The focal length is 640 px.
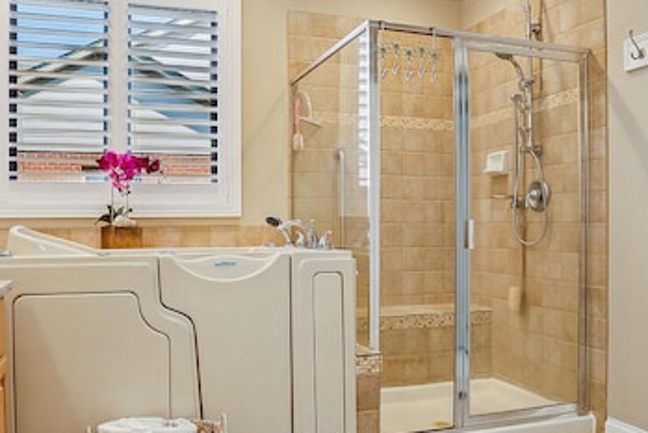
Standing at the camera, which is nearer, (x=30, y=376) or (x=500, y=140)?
(x=30, y=376)

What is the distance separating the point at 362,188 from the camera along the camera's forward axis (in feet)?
9.83

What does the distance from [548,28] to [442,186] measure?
1.16m

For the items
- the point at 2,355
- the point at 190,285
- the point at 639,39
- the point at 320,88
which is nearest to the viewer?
the point at 2,355

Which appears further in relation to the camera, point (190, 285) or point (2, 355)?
point (190, 285)

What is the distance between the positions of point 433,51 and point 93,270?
178 cm

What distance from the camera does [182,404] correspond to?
2321 mm

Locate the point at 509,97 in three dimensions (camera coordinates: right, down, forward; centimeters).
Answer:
(91, -58, 316)

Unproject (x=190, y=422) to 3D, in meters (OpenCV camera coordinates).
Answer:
(-0.47, 0.73, 2.24)

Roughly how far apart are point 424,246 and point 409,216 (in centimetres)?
16

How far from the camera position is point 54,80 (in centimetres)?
340

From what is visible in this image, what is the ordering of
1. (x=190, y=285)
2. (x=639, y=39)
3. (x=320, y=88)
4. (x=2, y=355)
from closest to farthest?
1. (x=2, y=355)
2. (x=190, y=285)
3. (x=639, y=39)
4. (x=320, y=88)

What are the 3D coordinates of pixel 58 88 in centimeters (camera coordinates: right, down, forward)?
(-138, -66, 339)

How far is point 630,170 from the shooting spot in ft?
9.51

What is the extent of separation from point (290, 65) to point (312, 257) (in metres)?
1.65

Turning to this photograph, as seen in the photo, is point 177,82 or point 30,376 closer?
point 30,376

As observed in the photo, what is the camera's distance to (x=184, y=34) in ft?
11.8

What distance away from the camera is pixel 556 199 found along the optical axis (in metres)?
3.18

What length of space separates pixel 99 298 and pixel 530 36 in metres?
2.65

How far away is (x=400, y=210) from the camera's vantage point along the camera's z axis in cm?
307

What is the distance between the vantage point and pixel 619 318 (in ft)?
9.65

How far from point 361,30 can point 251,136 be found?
1.01 m

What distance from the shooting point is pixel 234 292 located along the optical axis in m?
2.41
